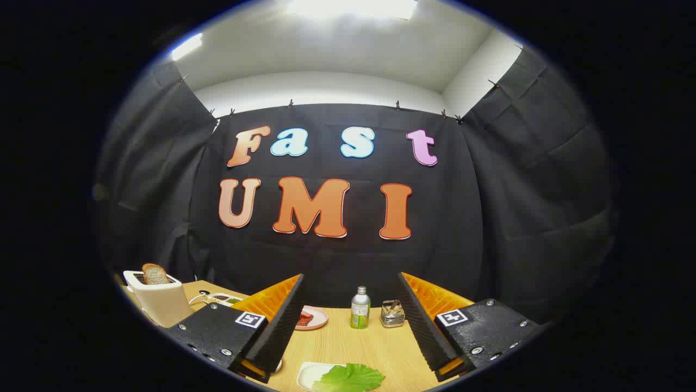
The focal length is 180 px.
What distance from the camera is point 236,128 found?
1.111 metres

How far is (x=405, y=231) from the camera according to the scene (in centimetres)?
88.2

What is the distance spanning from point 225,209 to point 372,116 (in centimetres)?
124.7

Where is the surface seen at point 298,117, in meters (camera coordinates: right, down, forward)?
(-0.406, -0.730, 1.141)

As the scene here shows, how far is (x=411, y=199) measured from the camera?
0.947 meters

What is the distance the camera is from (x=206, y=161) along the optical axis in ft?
3.302

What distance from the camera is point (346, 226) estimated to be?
867 millimetres

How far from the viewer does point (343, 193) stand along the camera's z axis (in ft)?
3.012

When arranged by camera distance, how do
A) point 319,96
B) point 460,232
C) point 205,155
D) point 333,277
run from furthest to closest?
point 319,96
point 205,155
point 460,232
point 333,277

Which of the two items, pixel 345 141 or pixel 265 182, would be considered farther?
pixel 345 141

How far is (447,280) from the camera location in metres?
0.794

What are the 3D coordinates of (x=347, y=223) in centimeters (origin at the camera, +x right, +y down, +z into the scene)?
(-2.6, 11.5, 87.3)

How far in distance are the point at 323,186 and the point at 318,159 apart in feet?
0.702

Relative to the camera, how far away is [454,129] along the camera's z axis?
1208 mm

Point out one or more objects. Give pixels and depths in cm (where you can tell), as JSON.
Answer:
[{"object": "pink plate", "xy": [317, 319], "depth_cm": 52.3}, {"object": "small bottle", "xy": [359, 308], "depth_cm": 47.6}, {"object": "table", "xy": [348, 343]}, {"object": "toaster", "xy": [159, 299]}, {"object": "white tray", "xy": [308, 374]}, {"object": "wire holder", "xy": [392, 314]}]

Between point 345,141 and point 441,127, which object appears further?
point 441,127

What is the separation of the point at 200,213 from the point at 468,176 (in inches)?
73.54

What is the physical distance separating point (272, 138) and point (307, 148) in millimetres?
297
